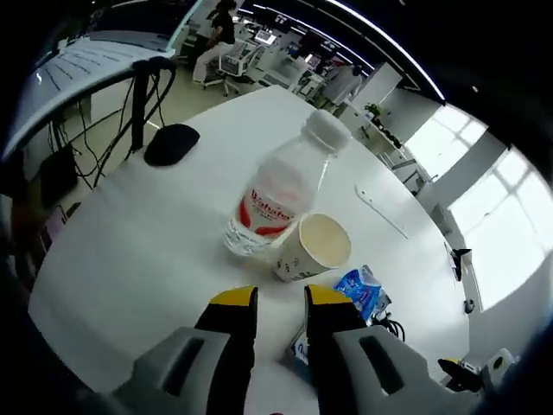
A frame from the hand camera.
**Distance of pixel (203, 133) from the lens?**
0.308 meters

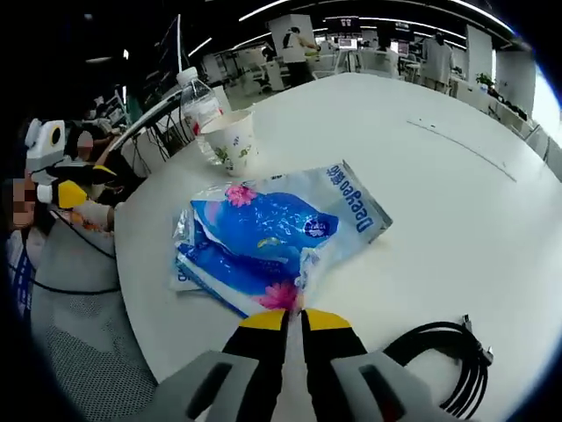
**Distance of the blue tissue pack at (272, 233) from the lens?**
0.158 meters

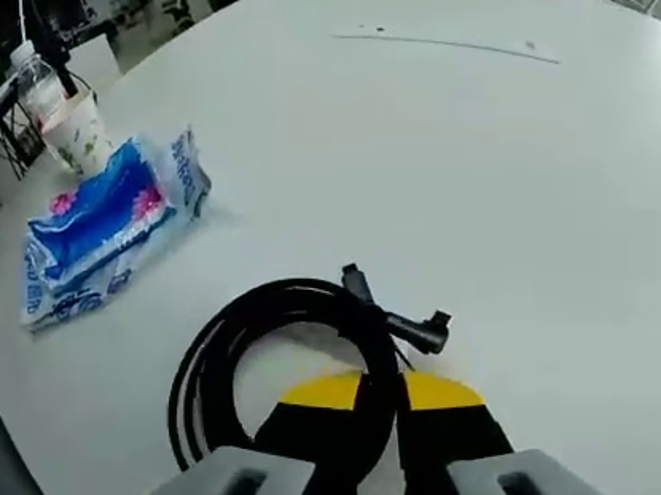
**Distance of pixel (211, 242) from the lens?**
0.211 meters

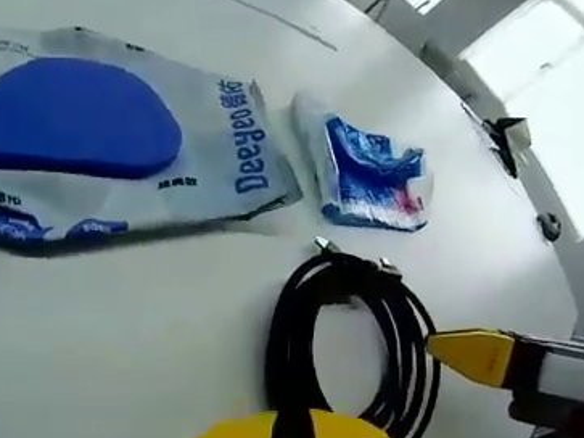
**Distance of the wipes pack at (76, 136) from the lens?**
0.123 meters

